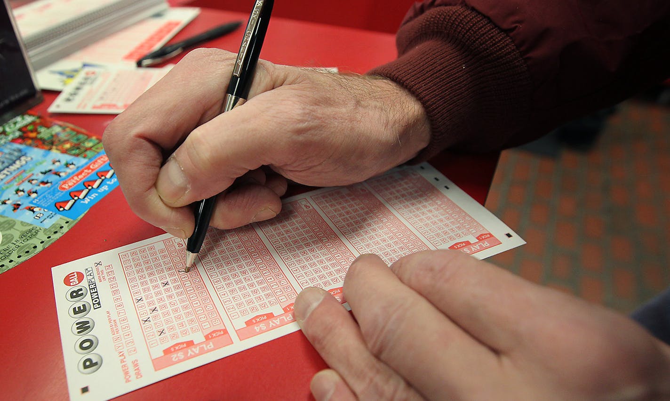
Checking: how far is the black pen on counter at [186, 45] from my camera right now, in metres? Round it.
0.50
